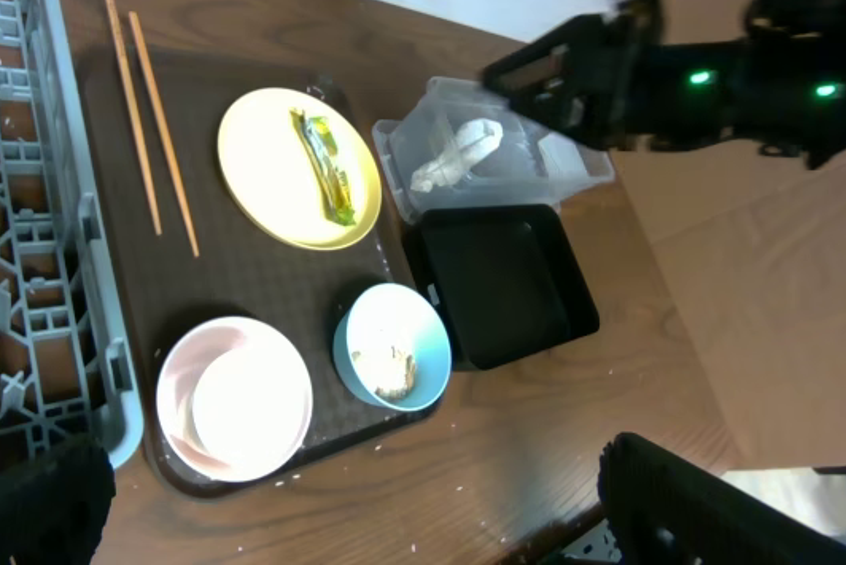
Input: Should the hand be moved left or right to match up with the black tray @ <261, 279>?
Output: left
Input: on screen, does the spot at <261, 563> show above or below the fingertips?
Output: Below.
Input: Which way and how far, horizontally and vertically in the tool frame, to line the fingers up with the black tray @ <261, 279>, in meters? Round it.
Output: 0.08 left, 0.14 down
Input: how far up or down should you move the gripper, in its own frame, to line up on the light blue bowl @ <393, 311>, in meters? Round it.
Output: 0.18 down
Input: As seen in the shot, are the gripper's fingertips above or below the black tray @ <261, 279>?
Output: Below.
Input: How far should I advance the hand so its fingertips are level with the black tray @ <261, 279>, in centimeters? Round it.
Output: 36
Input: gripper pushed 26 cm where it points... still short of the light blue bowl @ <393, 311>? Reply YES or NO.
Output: YES.
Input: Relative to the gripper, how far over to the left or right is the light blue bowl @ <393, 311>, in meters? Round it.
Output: 0.04 right
